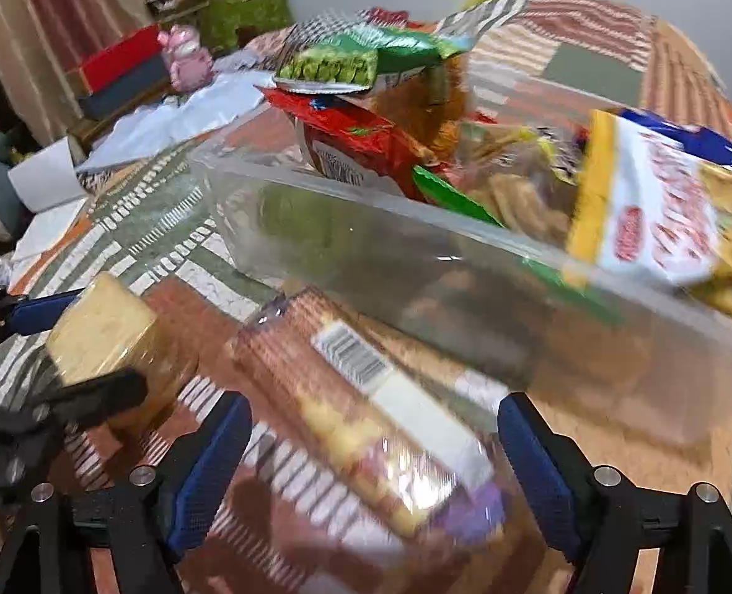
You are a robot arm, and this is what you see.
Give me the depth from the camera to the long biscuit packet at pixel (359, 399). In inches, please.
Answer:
4.8 in
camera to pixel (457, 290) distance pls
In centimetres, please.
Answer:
12.5 cm
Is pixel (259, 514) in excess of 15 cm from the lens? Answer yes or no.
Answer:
no
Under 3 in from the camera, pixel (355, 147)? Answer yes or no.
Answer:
no
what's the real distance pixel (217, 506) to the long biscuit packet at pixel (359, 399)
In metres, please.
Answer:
0.058 m
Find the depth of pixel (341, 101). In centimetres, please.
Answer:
13.8 cm
